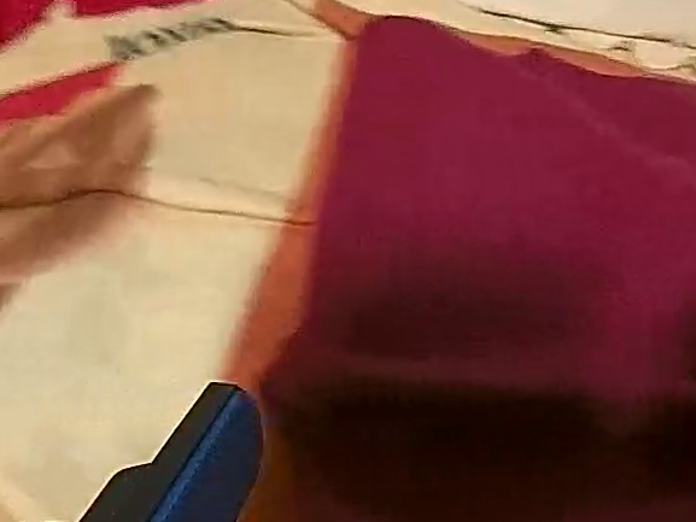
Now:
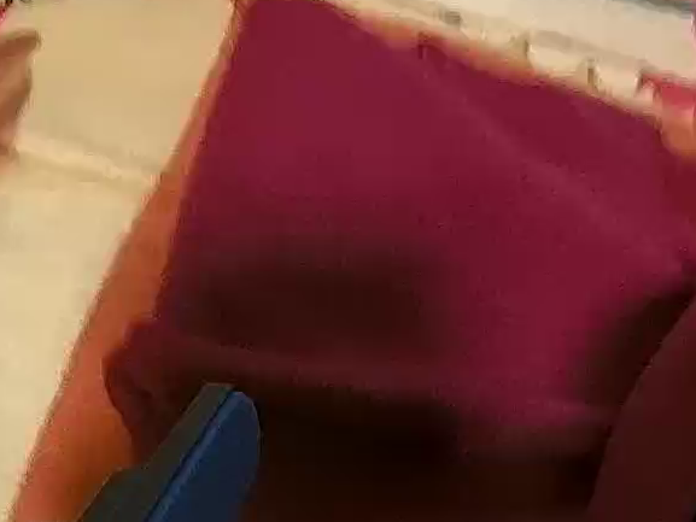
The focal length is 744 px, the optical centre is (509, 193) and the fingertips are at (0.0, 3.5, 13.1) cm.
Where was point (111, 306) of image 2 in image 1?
[258, 331]
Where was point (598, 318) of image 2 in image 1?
out of view
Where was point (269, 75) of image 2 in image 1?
[386, 100]
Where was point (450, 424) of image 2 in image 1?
[584, 412]
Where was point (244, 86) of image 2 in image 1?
[363, 113]
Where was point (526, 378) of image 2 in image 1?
[656, 361]
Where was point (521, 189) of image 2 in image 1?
[641, 184]
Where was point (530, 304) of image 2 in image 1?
[657, 291]
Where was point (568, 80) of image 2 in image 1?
[676, 75]
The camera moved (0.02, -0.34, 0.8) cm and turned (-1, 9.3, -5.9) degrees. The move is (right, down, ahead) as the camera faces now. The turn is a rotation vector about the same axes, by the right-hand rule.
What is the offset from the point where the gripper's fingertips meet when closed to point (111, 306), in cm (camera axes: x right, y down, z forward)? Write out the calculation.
Match in image 1: (258, 331)
Lens distortion: too large to triangulate
Depth by eye ≈ 17.7 cm
Right of the camera ≈ -10.6 cm
Down from the camera ≈ 3.0 cm
From the fingertips = (right, down, depth) - fingertips = (-10.6, 3.0, 17.7) - (0.0, 3.5, 13.1) = (-10.6, -0.5, 4.6) cm
Would closing now pinch that exact spot? no
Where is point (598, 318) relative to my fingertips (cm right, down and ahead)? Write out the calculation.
Match in image 1: out of view, so can't triangulate
Depth by eye ≈ 19.3 cm
Right of the camera = (x - centre x) × depth / focal length = (598 - 509) × 19.3 / 744 = 2.3 cm
Down from the camera = (y - centre y) × depth / focal length = (318 - 193) × 19.3 / 744 = 3.2 cm
From the fingertips = (right, down, depth) - fingertips = (2.3, 3.2, 19.3) - (0.0, 3.5, 13.1) = (2.3, -0.3, 6.2) cm
Would closing now pinch that exact spot? no
